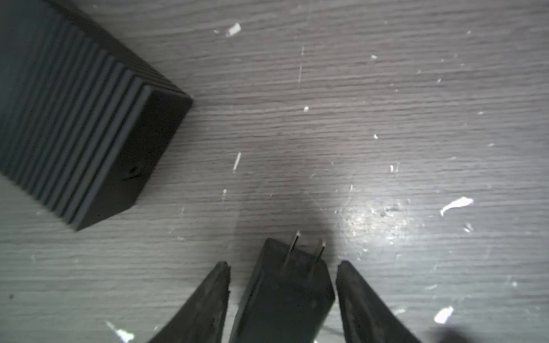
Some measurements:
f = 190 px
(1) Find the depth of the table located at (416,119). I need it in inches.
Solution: The camera is 3.6 in from the table located at (416,119).
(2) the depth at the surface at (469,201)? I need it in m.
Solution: It's 0.096 m away.
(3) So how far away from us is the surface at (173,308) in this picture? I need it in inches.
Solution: Around 4.5 in.
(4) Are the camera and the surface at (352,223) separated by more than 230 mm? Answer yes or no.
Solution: no
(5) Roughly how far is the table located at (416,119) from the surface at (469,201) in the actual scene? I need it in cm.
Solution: 4.8 cm
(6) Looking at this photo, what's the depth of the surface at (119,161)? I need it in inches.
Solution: It's 3.0 in away.
